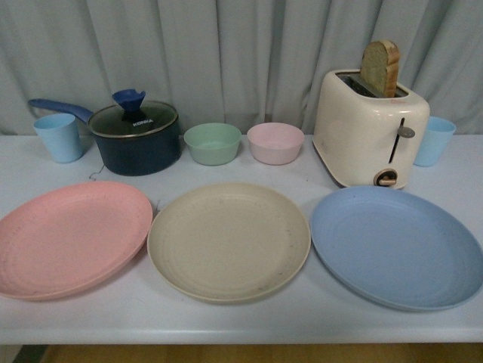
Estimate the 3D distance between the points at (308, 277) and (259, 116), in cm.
39.2
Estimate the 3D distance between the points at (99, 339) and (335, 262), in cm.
30.5
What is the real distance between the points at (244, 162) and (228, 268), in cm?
28.5
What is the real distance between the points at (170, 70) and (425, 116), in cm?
46.9
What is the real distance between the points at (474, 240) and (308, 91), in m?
0.398
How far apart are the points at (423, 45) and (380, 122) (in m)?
0.250
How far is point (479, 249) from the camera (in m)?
0.394
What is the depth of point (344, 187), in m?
0.517
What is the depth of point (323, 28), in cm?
55.4
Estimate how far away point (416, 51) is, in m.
0.582
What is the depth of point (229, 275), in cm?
37.3
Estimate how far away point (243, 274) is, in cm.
37.3
